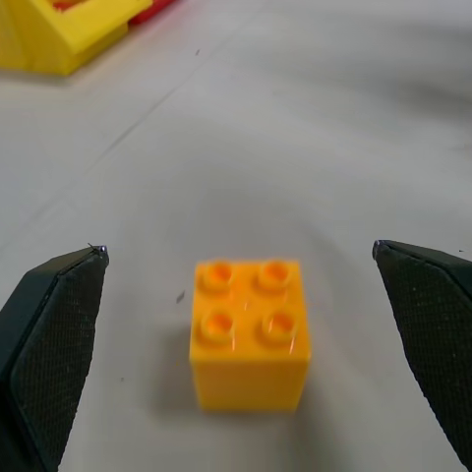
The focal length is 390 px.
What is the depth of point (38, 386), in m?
0.064
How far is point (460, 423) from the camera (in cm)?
6.8
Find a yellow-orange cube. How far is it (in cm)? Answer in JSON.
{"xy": [250, 338], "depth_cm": 10.2}
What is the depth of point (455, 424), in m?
0.069
